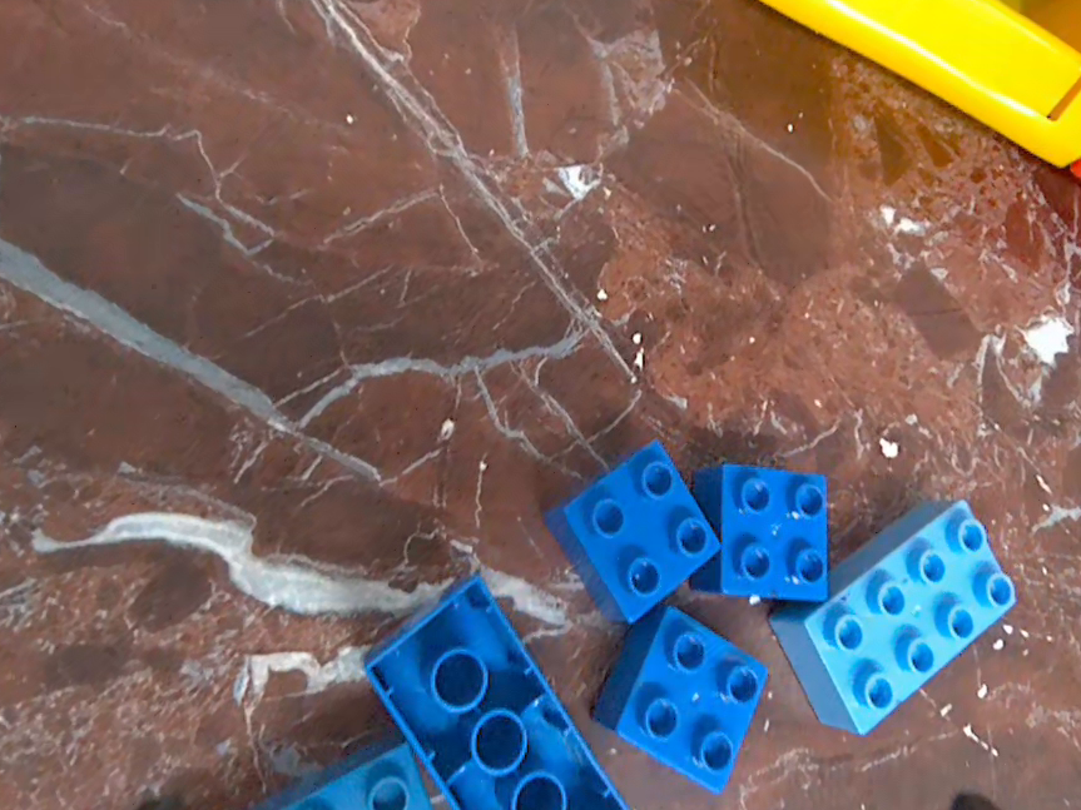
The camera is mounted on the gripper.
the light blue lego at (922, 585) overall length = 6.7 centimeters
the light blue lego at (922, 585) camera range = 23.5 centimeters
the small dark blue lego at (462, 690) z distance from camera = 19.3 centimeters
